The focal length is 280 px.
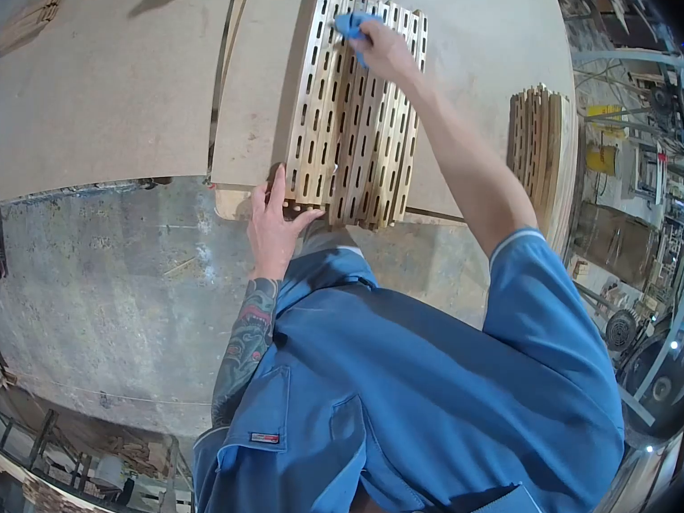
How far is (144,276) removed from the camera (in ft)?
3.84

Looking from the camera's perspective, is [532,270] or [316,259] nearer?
[532,270]

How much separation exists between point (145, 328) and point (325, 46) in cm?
162.1

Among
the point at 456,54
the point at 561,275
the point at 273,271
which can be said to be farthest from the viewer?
the point at 456,54

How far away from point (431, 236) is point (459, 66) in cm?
126.6

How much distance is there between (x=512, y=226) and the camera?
0.800 feet

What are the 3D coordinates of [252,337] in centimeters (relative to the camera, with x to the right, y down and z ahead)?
(-12.1, 11.2, 35.1)

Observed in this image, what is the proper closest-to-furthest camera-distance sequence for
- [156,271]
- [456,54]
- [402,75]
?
[402,75], [456,54], [156,271]

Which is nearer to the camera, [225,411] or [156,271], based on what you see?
[225,411]

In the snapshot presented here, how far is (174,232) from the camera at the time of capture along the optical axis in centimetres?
116.9

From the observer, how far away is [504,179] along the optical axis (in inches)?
9.63

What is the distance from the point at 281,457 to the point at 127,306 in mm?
1517

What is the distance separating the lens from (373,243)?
1.51m

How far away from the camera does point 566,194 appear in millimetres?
507

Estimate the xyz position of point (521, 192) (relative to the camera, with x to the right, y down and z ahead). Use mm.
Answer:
(195, -69, 245)

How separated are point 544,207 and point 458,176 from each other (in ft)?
1.37

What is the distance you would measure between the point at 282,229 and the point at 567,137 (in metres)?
0.68

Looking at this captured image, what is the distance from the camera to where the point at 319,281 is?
53.4 cm

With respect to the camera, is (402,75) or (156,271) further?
(156,271)

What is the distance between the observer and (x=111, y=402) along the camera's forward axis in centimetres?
126.7

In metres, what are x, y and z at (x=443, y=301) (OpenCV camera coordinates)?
(0.730, 0.321, 1.858)

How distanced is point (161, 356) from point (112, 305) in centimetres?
43.2

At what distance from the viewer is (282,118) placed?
1.305 feet
